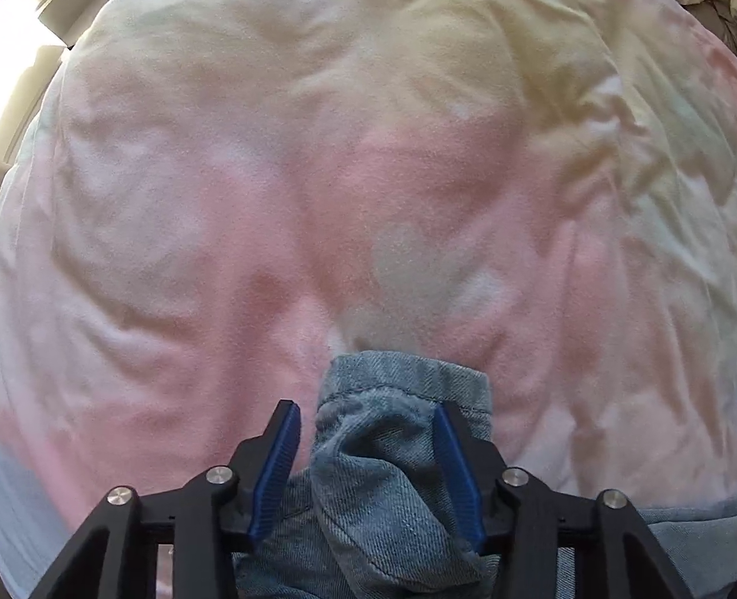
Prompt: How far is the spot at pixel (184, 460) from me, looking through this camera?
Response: Approx. 13.6 cm

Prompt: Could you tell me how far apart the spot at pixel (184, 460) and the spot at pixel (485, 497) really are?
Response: Approx. 13.7 cm

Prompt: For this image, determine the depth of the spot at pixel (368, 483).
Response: Approx. 10.2 cm

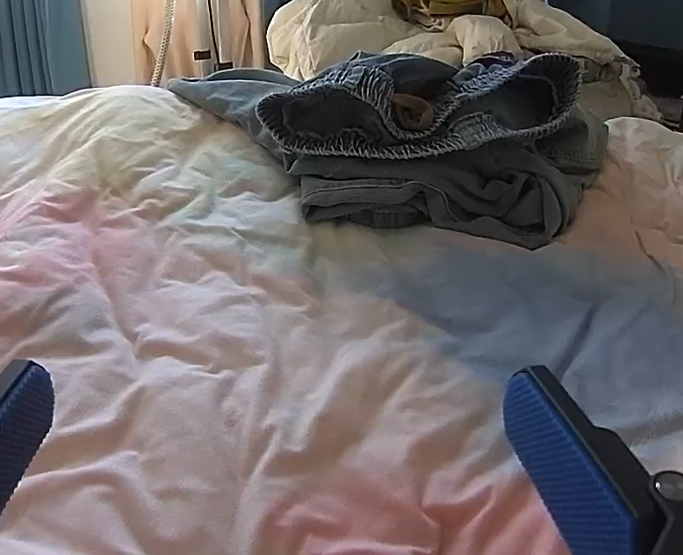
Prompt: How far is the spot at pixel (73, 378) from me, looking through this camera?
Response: Approx. 29.5 cm

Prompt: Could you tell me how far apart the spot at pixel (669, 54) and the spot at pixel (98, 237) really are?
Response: Approx. 179.6 cm

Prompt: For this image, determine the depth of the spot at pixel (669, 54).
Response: Approx. 143.7 cm

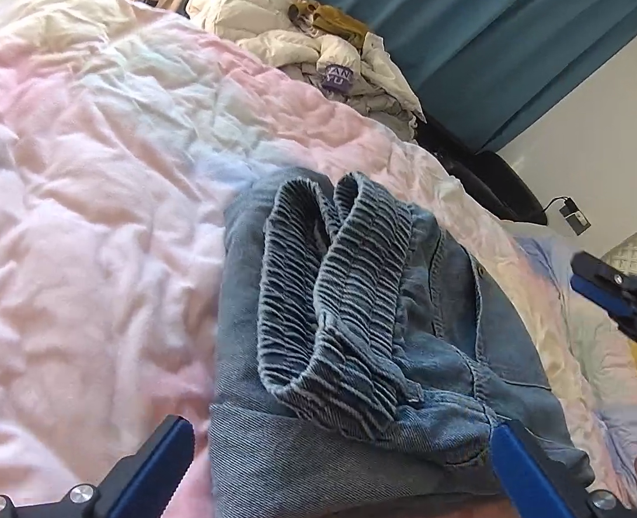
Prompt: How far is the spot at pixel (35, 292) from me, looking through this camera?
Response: Approx. 13.4 cm

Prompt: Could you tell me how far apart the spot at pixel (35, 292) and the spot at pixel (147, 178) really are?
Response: Approx. 12.6 cm

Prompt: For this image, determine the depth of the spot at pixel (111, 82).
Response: Approx. 27.3 cm

